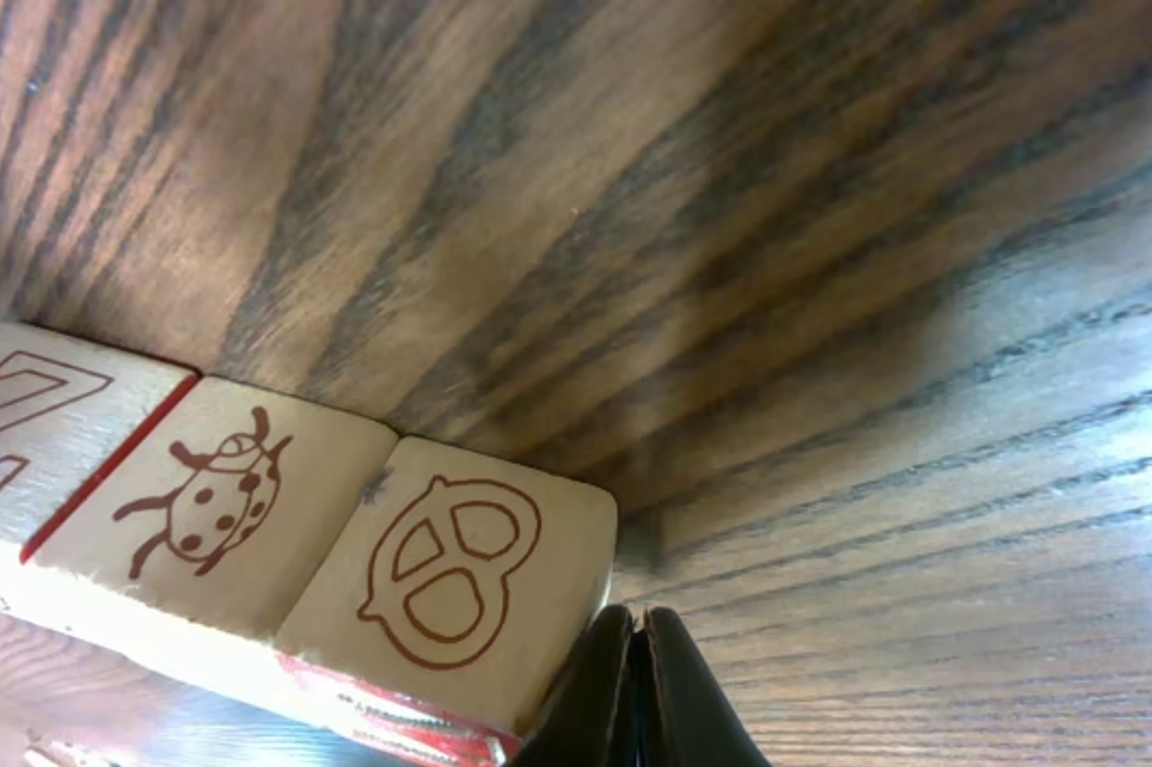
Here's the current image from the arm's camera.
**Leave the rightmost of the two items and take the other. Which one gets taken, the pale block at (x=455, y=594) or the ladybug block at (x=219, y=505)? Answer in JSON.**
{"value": "the ladybug block"}

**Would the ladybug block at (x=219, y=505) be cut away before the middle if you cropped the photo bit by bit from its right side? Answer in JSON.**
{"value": "no"}

